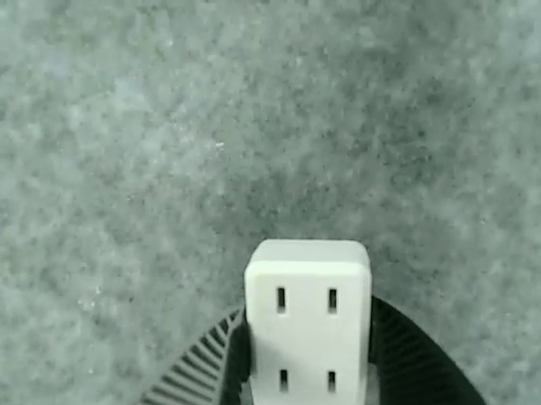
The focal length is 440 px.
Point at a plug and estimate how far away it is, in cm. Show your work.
Position in the image: (306, 286)
Opposite edges: (251, 341), (367, 343)
Size in pixels = √((367 - 251)² + (343 - 341)²) = 116 px
Actual size ≈ 2.7 cm
Distance = focal length · actual size / size in pixels = 440 · 2.7 / 116 = 10.2 cm
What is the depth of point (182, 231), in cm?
11.1
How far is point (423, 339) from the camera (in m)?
0.097
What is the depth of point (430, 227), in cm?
11.0
